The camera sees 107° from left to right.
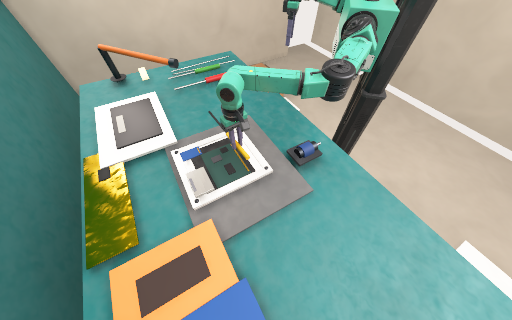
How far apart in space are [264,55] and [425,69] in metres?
2.014

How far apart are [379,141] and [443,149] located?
594 millimetres

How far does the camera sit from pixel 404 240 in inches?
23.91

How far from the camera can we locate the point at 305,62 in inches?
115.84

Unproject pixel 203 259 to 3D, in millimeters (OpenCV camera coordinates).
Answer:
(-149, 283, 542)

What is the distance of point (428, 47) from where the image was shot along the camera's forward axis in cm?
208.2

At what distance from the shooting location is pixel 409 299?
20.21 inches

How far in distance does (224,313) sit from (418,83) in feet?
9.896

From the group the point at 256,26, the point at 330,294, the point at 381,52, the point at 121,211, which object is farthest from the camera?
the point at 256,26

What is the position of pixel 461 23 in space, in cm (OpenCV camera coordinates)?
(195.3, -129.7, 181.0)

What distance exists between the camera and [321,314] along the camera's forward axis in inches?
19.38

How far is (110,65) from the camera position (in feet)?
3.546

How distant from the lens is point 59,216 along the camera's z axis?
3.518 feet

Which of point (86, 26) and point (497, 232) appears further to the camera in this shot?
point (86, 26)

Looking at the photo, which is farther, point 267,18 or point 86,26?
point 267,18

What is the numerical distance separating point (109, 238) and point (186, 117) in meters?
0.604

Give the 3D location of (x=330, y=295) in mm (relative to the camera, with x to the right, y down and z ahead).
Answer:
(202, 368, 517)

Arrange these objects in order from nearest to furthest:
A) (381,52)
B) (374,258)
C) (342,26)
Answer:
(374,258), (342,26), (381,52)

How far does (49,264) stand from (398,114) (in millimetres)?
3070

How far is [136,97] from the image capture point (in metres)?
1.028

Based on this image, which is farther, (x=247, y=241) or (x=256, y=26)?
(x=256, y=26)

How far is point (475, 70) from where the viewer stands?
1849mm

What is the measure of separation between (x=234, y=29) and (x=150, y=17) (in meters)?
0.952
